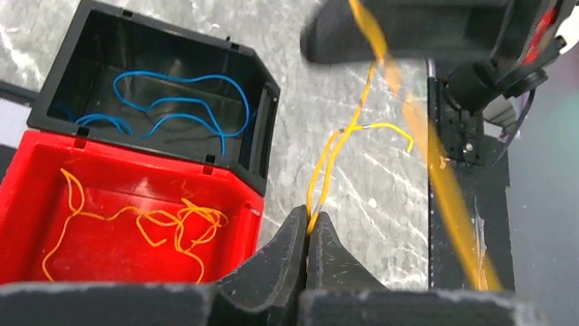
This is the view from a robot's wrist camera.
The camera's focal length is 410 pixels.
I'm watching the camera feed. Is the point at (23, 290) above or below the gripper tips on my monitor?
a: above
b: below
b

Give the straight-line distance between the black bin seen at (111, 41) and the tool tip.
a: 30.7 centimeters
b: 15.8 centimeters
a

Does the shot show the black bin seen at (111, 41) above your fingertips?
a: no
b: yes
b

